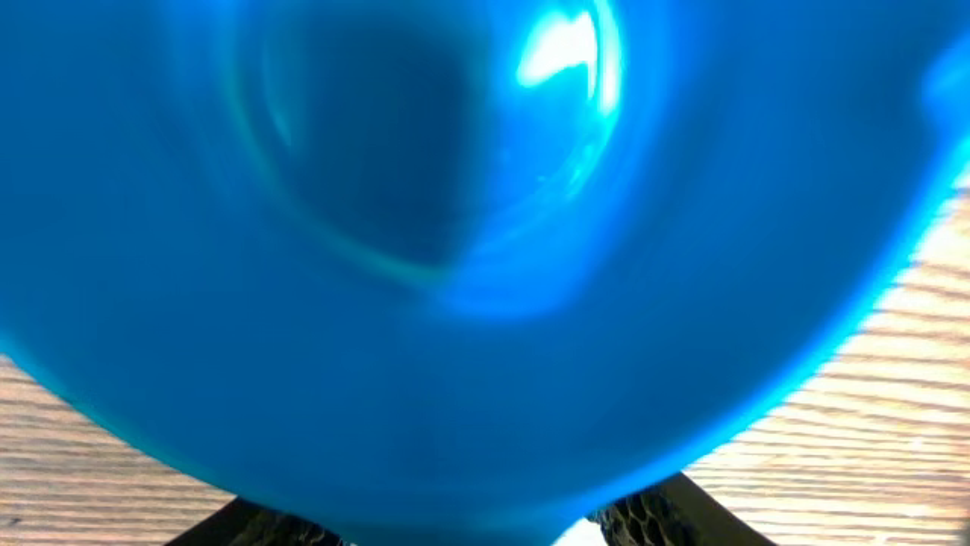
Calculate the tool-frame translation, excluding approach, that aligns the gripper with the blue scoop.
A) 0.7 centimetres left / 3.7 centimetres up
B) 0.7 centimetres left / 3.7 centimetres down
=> A
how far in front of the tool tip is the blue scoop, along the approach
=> 1.1 centimetres
